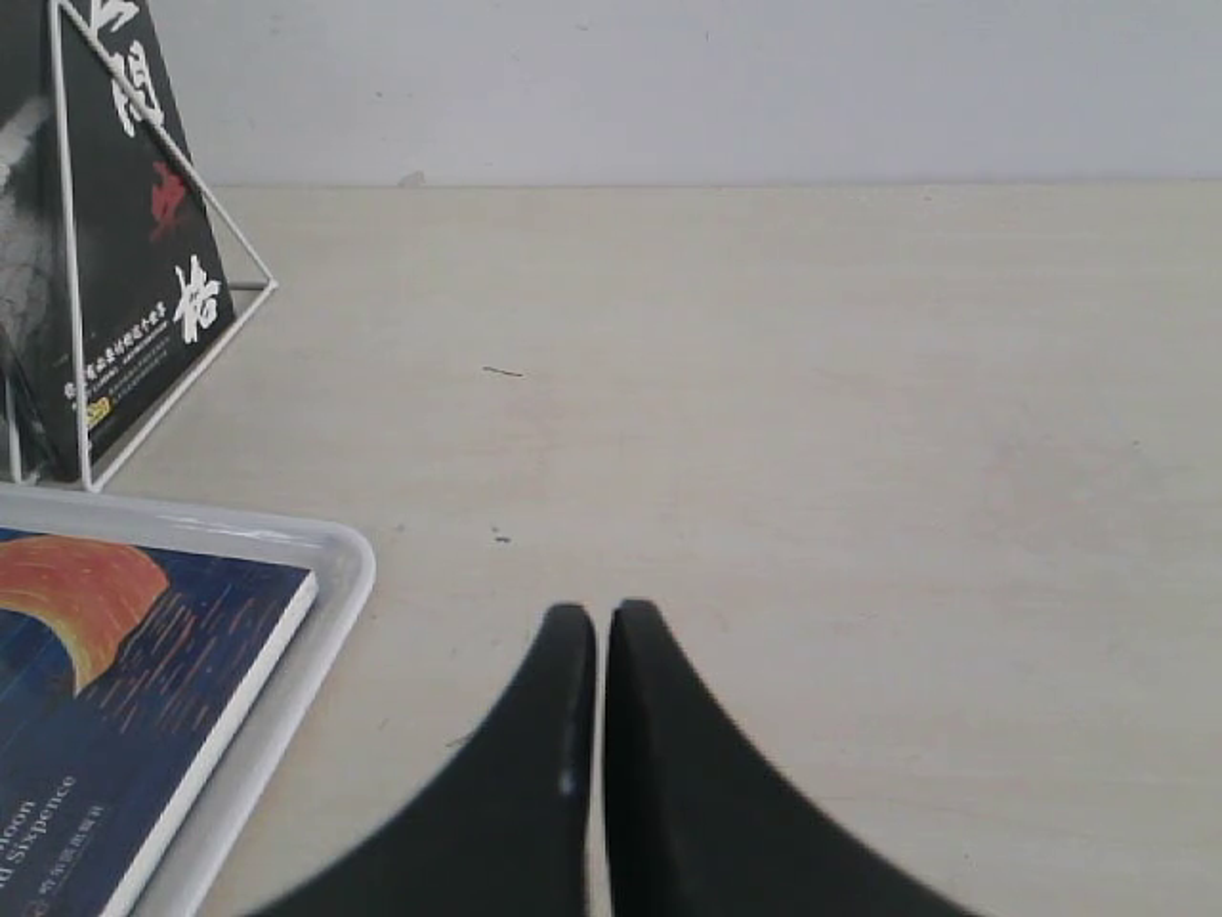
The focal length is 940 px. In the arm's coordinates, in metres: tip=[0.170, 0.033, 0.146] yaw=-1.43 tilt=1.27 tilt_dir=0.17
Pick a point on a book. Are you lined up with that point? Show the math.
Book: at (117, 688)
Going straight down, the gripper lands: below the picture
Offset right in the picture ≈ -0.160 m
Offset up in the picture ≈ 0.103 m
Picture right, in the arm's axes = (cos(yaw), sin(yaw)) = (cos(-1.43), sin(-1.43)) = (0.140, -0.990)
Picture up, in the arm's axes = (-sin(yaw), cos(yaw)) = (0.990, 0.140)
Move = offset right × picture right + offset up × picture up = -0.160 × (0.140, -0.990) + 0.103 × (0.990, 0.140) = (0.080, 0.173) m
New position = tip + move = (0.170, 0.033) + (0.080, 0.173) = (0.250, 0.206) m
Distance to move = √(0.080² + 0.173²) = 0.191 m
Lined up (within 0.02 m)? 0.191 ≥ 0.02, so no
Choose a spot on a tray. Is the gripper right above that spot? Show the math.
Tray: at (323, 574)
Going straight down, the gripper lands: below the picture
Offset right in the picture ≈ -0.115 m
Offset up in the picture ≈ 0.164 m
Picture right, in the arm's axes = (cos(yaw), sin(yaw)) = (cos(-1.43), sin(-1.43)) = (0.140, -0.990)
Picture up, in the arm's axes = (-sin(yaw), cos(yaw)) = (0.990, 0.140)
Move = offset right × picture right + offset up × picture up = -0.115 × (0.140, -0.990) + 0.164 × (0.990, 0.140) = (0.146, 0.137) m
New position = tip + move = (0.170, 0.033) + (0.146, 0.137) = (0.316, 0.170) m
Distance to move = √(0.146² + 0.137²) = 0.200 m
Lined up (within 0.02 m)? 0.200 ≥ 0.02, so no
